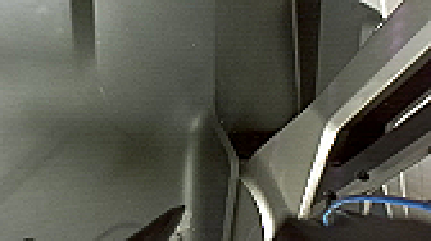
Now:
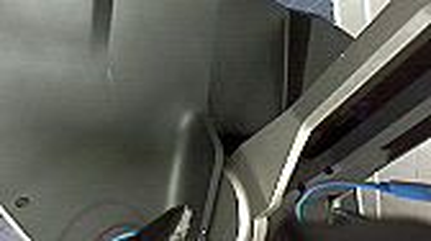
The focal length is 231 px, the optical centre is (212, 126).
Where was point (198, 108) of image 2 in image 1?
[205, 112]
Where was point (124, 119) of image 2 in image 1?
[125, 135]
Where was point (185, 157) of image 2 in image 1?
[197, 168]
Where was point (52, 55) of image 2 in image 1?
[33, 76]
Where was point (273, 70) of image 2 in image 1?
[283, 56]
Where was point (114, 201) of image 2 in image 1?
[125, 224]
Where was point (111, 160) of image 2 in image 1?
[116, 182]
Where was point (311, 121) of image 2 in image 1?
[338, 119]
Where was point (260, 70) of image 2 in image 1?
[269, 58]
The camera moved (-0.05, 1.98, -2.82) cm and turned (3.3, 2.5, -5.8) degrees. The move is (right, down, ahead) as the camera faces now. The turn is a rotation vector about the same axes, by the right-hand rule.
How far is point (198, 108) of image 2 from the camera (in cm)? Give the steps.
In image 1: (205, 112)
Lens distortion: small
Without the rotation = (205, 112) rotated by (-3.3, -2.5, 5.8) degrees = (196, 124)
Parallax in y = 124 - 108 = 16 px
Pixels from centre = 124 - 126 = -2 px
Depth = (focal length * move down - pixels from centre * move ahead) / parallax = (231 * 1.98 - (-2) * (-2.82)) / 16 = (457.38 - 5.64) / 16 = 451.74 / 16 = 28.2 cm
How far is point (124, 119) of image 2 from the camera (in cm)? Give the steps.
In image 1: (125, 135)
Lens distortion: small
Without the rotation = (125, 135) rotated by (-3.3, -2.5, 5.8) degrees = (112, 139)
Parallax in y = 139 - 119 = 20 px
Pixels from centre = 139 - 126 = 13 px
Depth = (focal length * move down - pixels from centre * move ahead) / parallax = (231 * 1.98 - 13 * (-2.82)) / 20 = (457.38 - (-36.66)) / 20 = 494.04 / 20 = 24.7 cm
